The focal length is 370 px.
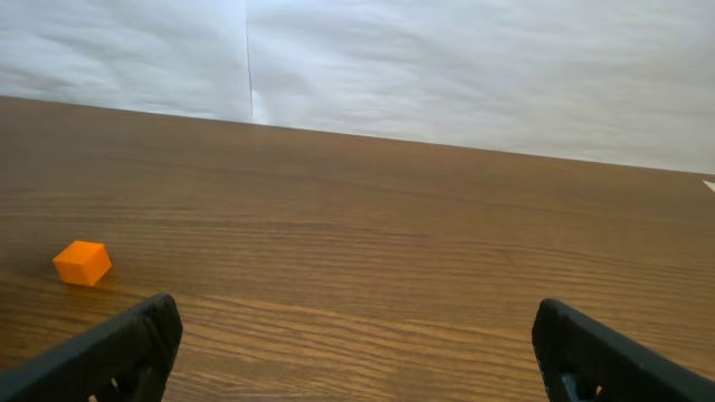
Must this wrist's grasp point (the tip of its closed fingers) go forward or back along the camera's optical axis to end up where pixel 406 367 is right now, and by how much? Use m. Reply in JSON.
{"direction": "forward", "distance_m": 0.172}

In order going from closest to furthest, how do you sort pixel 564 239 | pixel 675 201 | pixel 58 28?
pixel 564 239
pixel 675 201
pixel 58 28

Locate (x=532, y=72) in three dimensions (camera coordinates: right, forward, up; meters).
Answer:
(0.268, 0.552, 0.202)

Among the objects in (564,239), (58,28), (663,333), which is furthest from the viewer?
(58,28)

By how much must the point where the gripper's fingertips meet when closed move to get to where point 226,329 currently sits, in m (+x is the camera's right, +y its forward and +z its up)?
(-0.102, 0.187, -0.068)

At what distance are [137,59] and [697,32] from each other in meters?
0.839

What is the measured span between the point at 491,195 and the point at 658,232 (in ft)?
0.677

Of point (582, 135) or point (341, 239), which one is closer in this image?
point (341, 239)

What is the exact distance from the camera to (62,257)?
306mm

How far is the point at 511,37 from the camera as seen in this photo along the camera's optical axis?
52.9 centimetres

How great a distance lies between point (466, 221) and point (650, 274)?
0.196 m

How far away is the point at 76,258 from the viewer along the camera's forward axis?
30.6 cm

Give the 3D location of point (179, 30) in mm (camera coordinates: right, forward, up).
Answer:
(-277, 570, 273)

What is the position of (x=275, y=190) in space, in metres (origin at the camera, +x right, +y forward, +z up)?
(-0.103, 0.469, 0.018)

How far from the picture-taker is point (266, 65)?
587 mm

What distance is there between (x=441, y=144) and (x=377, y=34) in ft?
0.685

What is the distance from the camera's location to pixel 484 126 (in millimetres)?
607

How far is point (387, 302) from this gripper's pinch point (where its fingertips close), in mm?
235

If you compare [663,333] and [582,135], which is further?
[582,135]

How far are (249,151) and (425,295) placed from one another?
0.353 meters

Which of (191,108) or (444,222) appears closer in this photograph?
(444,222)

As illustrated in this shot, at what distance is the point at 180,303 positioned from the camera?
30.7cm

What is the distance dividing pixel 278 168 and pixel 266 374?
0.315 m

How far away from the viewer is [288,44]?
0.565 metres

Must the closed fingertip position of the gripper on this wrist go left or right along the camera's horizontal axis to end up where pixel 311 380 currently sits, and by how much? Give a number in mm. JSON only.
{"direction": "left", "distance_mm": 32}

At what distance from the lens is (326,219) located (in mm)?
424

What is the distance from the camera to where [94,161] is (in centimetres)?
49.5
